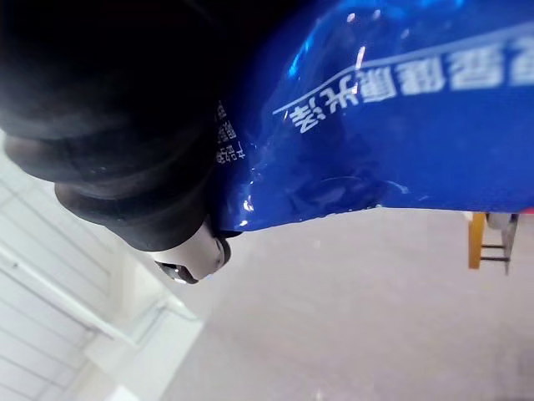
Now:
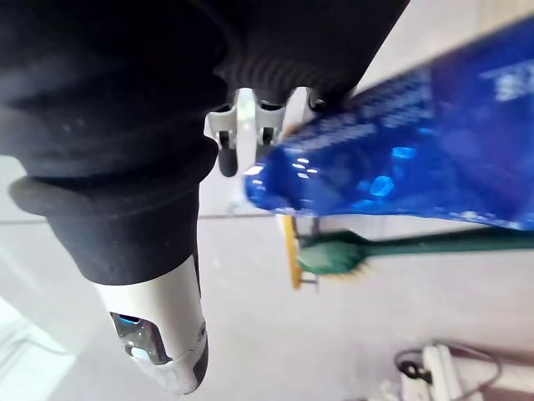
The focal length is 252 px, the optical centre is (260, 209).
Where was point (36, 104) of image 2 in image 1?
on the gripper
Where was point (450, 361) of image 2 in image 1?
out of view
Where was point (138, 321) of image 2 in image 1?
on the gripper
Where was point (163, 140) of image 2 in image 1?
on the gripper
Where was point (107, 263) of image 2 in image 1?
on the gripper
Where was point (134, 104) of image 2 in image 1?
on the gripper
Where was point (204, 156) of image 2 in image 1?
on the gripper
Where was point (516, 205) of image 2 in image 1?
moved
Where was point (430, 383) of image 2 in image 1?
out of view
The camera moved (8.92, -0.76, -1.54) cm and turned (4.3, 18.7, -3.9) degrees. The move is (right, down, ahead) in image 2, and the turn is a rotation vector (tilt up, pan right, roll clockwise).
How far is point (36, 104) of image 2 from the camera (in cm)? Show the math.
In image 1: it moves with the camera, so can't triangulate
Estimated depth ≈ 3.8 cm
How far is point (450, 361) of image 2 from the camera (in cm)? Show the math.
In image 1: out of view, so can't triangulate
Estimated depth ≈ 63.3 cm
